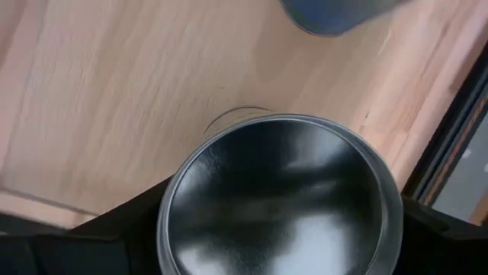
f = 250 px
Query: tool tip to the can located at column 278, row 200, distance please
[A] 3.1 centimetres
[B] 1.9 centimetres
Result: A
